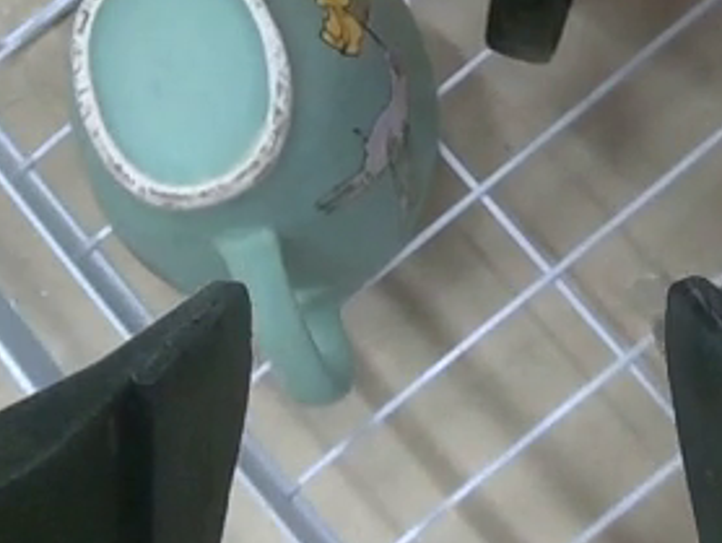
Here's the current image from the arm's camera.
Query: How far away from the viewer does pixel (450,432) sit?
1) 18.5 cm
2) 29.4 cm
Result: 2
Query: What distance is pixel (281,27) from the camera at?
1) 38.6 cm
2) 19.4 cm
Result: 2
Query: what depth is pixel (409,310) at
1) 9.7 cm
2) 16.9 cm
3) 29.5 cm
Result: 3
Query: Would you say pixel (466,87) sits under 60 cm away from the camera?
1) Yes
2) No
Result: 1
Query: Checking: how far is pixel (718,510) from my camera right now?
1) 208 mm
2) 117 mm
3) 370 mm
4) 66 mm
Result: 2
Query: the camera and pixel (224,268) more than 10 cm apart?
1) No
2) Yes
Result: 2
